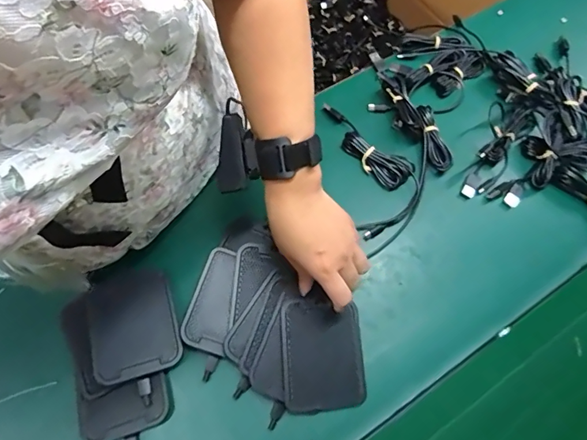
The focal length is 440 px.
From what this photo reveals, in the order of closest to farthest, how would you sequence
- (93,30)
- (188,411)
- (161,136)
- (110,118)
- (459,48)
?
(93,30)
(110,118)
(161,136)
(188,411)
(459,48)

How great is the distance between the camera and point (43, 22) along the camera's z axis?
6.06 inches

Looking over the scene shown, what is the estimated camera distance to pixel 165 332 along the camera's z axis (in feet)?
1.47

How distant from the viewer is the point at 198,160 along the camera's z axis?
0.42 meters

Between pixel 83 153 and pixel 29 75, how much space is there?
54 mm

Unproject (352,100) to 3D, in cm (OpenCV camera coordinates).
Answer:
(7.6, -15.4, 55.5)

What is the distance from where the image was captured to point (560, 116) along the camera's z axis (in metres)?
0.51

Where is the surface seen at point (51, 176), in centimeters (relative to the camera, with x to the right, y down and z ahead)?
(-11.4, -2.1, 20.8)

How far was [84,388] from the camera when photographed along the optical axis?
431 millimetres

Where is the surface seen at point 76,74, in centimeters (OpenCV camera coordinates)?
(-9.0, -6.1, 18.0)

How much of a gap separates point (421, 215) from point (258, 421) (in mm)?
279

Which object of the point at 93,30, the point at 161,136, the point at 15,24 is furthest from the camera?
the point at 161,136

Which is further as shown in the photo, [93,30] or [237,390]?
[237,390]

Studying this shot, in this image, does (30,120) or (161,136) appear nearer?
(30,120)

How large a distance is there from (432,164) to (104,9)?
0.43m

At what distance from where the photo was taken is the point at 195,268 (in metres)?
0.48

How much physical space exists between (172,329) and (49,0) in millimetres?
353

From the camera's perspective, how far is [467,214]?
1.721 ft

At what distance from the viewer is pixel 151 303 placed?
457 mm

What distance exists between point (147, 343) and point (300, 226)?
0.19 metres

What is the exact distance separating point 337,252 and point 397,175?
0.17m

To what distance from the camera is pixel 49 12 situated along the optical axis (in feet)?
0.50

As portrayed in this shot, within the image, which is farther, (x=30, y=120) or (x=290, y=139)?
(x=290, y=139)
